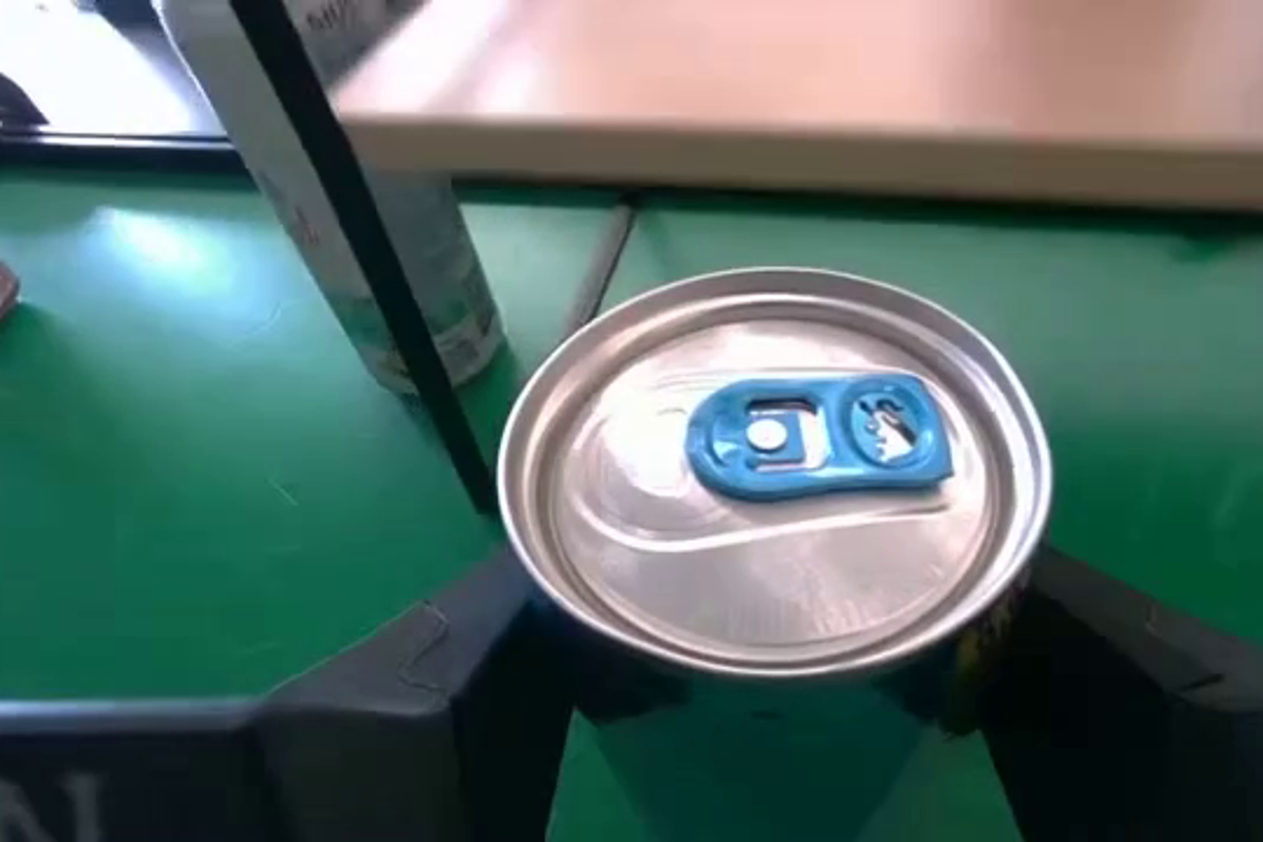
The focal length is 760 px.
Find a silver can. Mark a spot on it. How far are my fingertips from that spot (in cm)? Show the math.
Where the fingertips would meet: at (785, 551), depth ≈ 10.9 cm
Silver can: at (777, 560), depth ≈ 7.1 cm
Ahead = object depth − fingertip depth = 7.1 − 10.9 = -3.8 cm
Right of the fingertips ≈ -0.4 cm
Down from the fingertips ≈ -0.6 cm
Distance = √(ahead² + right² + down²) = √((-3.8)² + (-0.4)² + (-0.6)²) = 3.9 cm
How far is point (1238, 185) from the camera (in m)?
0.135
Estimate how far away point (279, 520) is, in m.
0.280
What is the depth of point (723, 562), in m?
0.071
